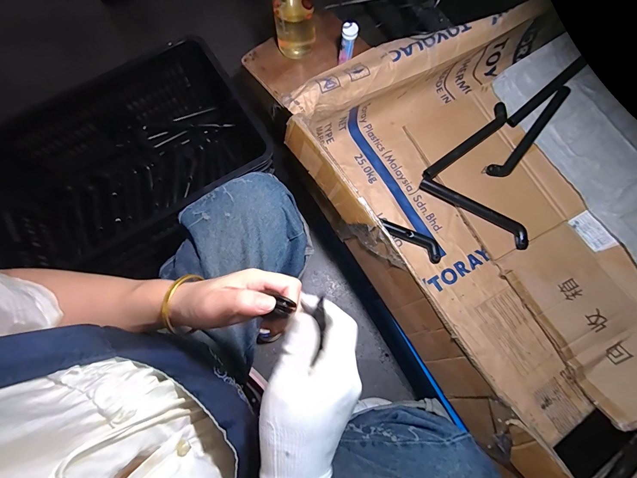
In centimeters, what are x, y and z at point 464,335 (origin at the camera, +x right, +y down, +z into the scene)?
(28.2, 18.7, 61.0)

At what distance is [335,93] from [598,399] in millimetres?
730

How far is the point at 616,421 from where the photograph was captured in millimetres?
529

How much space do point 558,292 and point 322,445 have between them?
2.002 ft

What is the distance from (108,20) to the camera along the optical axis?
1154 millimetres

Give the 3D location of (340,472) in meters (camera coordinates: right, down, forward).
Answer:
(0.028, 0.306, 0.413)

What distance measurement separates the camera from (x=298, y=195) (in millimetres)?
994

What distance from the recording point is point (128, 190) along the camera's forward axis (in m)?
0.75

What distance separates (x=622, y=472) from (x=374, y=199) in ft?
2.11

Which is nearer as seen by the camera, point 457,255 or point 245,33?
point 457,255

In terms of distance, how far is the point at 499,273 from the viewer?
2.109 feet

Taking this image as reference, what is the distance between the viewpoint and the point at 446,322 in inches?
19.81

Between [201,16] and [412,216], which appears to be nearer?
[412,216]

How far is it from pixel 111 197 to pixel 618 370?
43.48 inches

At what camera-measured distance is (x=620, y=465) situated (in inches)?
21.44

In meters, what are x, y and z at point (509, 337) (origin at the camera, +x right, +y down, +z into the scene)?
(0.371, 0.191, 0.613)

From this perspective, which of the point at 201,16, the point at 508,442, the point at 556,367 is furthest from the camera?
the point at 201,16

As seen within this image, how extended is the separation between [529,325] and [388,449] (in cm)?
38.9

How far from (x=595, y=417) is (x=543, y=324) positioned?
0.546ft

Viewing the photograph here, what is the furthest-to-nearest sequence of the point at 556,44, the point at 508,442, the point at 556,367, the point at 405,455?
the point at 556,44 → the point at 556,367 → the point at 508,442 → the point at 405,455

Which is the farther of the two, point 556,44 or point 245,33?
point 245,33

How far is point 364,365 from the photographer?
0.82 m

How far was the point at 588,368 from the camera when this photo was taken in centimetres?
57.8
